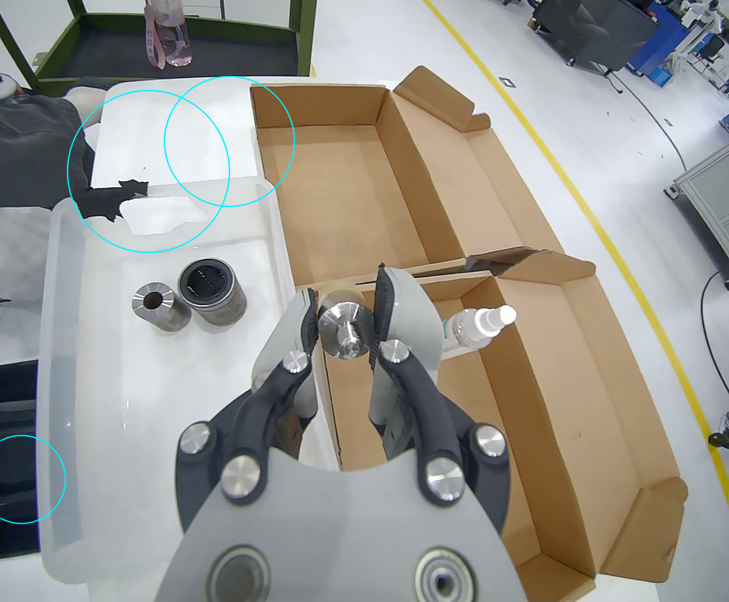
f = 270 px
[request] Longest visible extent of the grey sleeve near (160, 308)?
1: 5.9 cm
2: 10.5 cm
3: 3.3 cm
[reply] 1
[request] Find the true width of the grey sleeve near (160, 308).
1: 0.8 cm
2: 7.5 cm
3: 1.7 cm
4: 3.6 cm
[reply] 4
